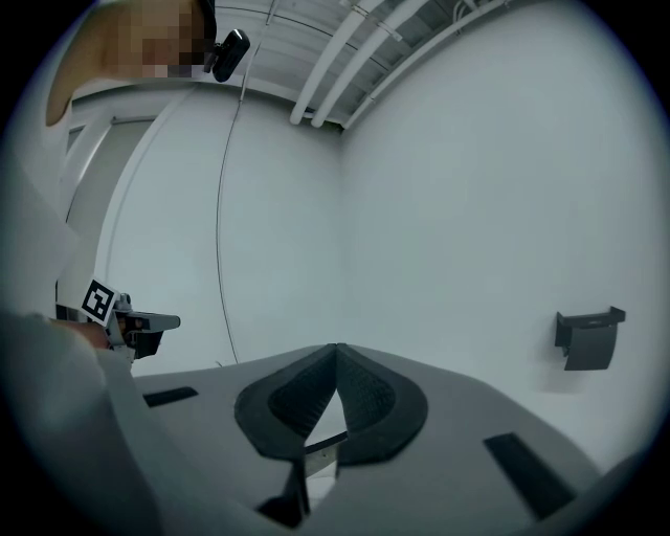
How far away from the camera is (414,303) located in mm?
639

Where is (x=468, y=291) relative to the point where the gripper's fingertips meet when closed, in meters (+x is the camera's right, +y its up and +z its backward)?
(0.461, -0.035, -0.344)

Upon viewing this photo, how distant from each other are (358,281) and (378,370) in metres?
0.913

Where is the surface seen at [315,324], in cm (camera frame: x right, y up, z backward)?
(-13.6, -36.6, -95.7)

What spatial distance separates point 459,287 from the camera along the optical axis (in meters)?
0.482

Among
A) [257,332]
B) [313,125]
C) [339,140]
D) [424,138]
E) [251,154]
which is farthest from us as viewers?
[339,140]

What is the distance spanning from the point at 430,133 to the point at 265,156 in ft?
3.392

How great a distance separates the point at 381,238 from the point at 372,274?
0.694ft

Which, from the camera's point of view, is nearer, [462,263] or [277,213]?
[462,263]

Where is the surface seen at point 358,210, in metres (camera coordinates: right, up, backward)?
(0.143, 0.370, -1.019)

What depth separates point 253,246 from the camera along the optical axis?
0.836 metres

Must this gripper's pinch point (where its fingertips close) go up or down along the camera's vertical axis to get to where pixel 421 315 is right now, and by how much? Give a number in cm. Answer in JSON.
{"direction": "down", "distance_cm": 15.6}

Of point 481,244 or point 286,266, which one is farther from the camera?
point 286,266

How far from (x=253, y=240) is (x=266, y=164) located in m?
0.558

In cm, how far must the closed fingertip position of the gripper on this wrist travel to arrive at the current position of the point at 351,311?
95.1

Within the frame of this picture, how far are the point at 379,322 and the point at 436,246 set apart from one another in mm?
478

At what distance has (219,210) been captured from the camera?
29.69 inches

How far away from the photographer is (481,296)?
1.347 ft

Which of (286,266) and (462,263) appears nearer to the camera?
(462,263)

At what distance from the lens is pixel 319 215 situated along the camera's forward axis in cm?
109.2

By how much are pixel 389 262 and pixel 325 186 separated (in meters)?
0.793

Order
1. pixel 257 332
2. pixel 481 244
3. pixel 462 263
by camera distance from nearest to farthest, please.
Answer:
pixel 481 244
pixel 462 263
pixel 257 332

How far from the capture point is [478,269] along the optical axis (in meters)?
0.425

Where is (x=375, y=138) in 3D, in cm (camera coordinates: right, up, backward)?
(26.0, 87.1, -89.1)

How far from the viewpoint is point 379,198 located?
85.5 cm

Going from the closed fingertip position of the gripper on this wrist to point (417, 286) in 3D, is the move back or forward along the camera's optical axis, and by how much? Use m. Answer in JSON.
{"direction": "forward", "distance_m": 0.527}

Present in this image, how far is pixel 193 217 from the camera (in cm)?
67.5
